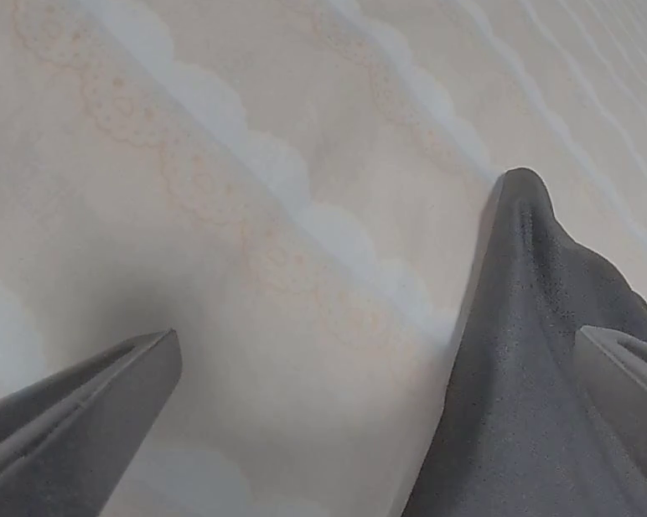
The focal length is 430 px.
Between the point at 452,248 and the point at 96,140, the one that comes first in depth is the point at 96,140.
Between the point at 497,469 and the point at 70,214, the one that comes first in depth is the point at 70,214.
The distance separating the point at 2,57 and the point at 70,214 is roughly 1.7 inches.
